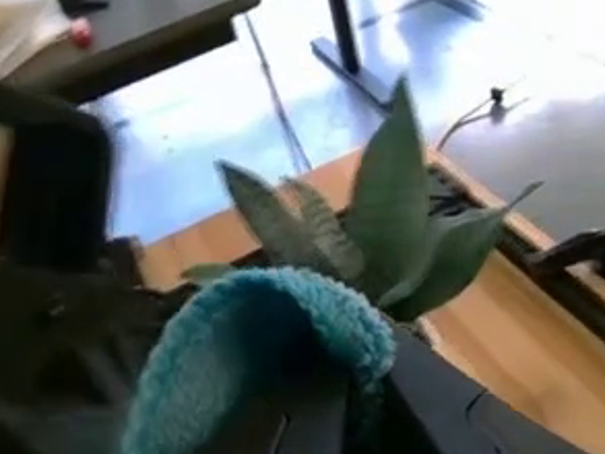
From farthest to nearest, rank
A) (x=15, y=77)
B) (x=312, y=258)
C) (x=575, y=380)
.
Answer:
(x=15, y=77), (x=575, y=380), (x=312, y=258)

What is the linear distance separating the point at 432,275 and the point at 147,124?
283.7cm

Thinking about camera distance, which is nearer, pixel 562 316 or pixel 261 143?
pixel 562 316

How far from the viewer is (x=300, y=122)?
275.4 centimetres

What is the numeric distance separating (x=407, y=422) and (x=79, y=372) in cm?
9.9

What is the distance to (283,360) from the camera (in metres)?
0.084

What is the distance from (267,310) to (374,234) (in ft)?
1.152

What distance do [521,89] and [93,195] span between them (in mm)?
2609

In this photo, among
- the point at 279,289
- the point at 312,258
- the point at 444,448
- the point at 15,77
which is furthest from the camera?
the point at 15,77

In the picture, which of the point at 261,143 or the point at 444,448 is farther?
the point at 261,143

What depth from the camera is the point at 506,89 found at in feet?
8.406

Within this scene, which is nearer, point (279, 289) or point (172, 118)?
point (279, 289)

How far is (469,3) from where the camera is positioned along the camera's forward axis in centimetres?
325.1

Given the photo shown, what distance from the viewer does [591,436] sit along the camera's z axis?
46.0cm

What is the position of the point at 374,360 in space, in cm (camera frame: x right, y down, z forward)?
(0.9, 1.7, 8.5)

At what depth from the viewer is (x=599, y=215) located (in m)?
1.941

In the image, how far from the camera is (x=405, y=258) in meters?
0.420

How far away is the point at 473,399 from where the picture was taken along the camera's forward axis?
0.241 feet

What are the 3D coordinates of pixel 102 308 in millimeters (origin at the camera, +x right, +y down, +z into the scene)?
(-47, 19, 155)

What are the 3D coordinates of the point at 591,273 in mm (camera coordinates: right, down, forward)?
(241, 39, 560)

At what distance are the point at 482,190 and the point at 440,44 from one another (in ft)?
8.169

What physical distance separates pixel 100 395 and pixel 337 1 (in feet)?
9.377

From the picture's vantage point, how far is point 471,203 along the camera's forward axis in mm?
651
